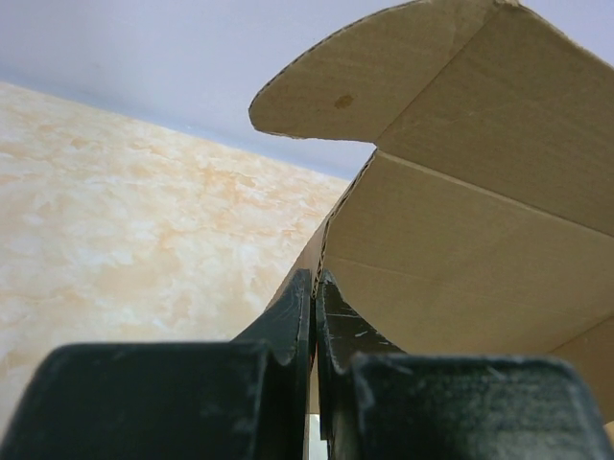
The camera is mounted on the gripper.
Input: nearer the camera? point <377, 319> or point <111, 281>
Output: Point <377, 319>.
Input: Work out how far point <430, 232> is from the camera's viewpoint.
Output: 17 cm.
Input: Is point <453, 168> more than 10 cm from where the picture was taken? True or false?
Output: True.
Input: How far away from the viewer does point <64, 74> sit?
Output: 47 cm.
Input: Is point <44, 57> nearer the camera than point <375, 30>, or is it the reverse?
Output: Point <375, 30>.
